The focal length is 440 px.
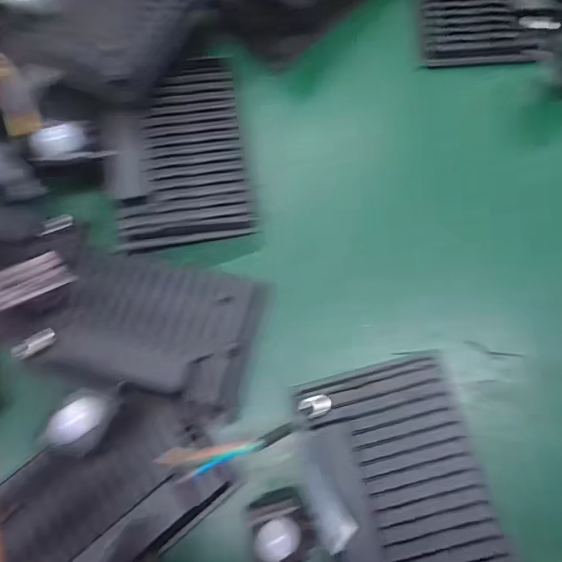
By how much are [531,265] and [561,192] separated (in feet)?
0.317

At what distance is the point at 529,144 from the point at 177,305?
1.547ft

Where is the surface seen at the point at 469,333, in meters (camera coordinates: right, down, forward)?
(0.278, 0.077, 0.642)

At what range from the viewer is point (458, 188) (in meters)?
0.631

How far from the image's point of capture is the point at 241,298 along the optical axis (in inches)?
14.71

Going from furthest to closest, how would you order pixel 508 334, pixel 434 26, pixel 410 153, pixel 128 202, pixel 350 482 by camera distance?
1. pixel 410 153
2. pixel 508 334
3. pixel 434 26
4. pixel 128 202
5. pixel 350 482

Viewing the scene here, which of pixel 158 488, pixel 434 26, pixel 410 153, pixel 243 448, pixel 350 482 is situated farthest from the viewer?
pixel 410 153

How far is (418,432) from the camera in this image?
0.338 m

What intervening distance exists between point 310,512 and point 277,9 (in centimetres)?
45.3

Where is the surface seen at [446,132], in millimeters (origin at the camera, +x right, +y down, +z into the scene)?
(234, -210, 615)

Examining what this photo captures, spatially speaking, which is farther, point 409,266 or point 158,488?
point 409,266

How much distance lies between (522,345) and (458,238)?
6.80 inches

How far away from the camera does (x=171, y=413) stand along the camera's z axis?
1.174 feet

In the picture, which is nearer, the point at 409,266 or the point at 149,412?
the point at 149,412

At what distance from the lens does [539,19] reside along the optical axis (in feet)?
1.452

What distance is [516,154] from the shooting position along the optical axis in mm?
558

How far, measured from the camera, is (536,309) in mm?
566

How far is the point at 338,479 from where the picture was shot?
0.304 meters

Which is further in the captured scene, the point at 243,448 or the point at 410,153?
the point at 410,153

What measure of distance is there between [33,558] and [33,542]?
0.43 inches

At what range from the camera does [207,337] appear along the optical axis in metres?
0.352

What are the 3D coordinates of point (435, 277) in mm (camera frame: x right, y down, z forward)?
(240, -5, 676)

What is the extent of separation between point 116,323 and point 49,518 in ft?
0.508
